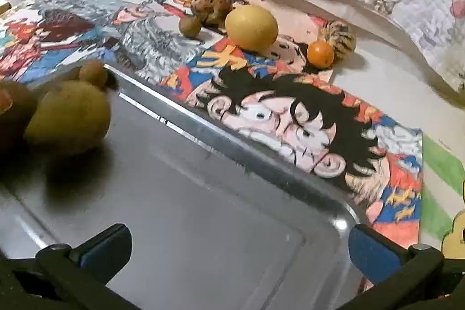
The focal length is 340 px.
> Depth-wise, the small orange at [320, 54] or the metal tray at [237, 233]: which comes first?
The metal tray
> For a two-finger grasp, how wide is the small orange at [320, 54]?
Around 3.5 centimeters
